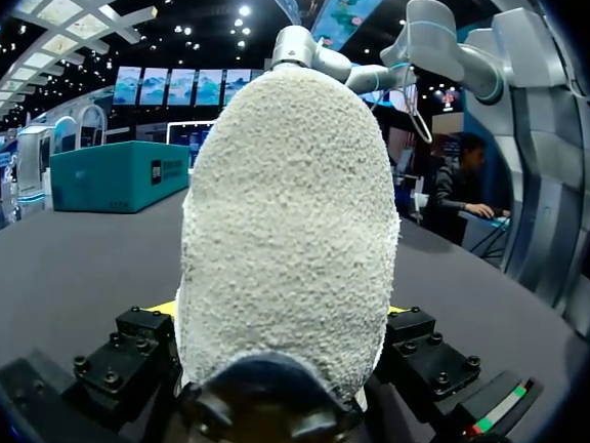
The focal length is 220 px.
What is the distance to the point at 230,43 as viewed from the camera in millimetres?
3644

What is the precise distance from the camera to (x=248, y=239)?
0.161ft

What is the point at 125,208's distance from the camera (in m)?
0.327

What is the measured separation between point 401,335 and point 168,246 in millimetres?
257

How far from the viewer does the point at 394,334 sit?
62 mm

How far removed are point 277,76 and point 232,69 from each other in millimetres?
5577

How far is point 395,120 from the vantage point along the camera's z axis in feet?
9.974

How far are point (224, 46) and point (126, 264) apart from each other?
5.625 m

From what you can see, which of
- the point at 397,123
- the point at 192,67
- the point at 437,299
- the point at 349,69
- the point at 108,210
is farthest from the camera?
the point at 192,67

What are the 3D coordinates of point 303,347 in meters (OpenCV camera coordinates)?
(0.002, 0.031, 0.047)

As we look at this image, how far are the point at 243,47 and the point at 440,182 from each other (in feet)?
16.848

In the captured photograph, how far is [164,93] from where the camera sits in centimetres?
368.7

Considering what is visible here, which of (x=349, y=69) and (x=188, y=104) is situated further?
(x=188, y=104)

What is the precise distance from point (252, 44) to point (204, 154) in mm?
5636

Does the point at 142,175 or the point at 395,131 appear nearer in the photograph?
the point at 142,175

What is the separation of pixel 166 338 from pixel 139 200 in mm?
401

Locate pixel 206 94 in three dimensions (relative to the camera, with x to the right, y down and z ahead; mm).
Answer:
(-2007, -2929, 4085)

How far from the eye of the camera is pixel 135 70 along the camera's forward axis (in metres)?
3.079

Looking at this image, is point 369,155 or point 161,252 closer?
point 369,155

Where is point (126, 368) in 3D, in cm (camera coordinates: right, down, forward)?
(-4.6, 4.1, 3.5)

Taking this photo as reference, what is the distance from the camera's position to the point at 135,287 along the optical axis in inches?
5.68

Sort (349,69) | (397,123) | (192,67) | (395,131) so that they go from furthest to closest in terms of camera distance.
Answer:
(192,67), (397,123), (395,131), (349,69)

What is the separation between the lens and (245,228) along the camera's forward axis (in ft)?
0.162
